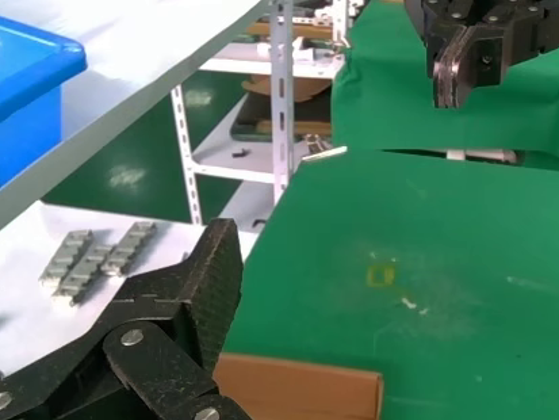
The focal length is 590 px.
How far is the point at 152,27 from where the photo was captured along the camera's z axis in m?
0.56

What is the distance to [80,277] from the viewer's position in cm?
86.9

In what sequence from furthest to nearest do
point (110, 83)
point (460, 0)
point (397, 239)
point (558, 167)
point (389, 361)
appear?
1. point (558, 167)
2. point (397, 239)
3. point (389, 361)
4. point (110, 83)
5. point (460, 0)

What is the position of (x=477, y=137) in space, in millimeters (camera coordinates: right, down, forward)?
(479, -176, 1374)

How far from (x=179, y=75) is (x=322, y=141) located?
3.802ft

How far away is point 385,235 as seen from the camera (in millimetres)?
749

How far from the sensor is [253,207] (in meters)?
2.04

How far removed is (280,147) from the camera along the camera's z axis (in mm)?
871

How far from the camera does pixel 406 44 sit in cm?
134.4

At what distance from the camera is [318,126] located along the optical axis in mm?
1767

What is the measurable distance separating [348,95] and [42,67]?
3.647 ft

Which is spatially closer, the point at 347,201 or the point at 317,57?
the point at 347,201

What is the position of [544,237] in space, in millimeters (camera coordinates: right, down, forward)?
(346, 37, 725)

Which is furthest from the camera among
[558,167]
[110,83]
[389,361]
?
[558,167]

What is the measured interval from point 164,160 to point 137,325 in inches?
91.55

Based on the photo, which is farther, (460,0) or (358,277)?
(358,277)

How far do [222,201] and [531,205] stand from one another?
1.49 m

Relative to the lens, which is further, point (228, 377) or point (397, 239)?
point (397, 239)

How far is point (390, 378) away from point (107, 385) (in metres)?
0.50

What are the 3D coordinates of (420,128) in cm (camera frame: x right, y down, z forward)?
(34.3, -19.9, 139.9)

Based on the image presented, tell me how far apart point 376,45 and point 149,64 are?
946 mm

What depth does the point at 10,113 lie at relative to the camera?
32.7 centimetres

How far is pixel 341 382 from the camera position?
0.51 meters
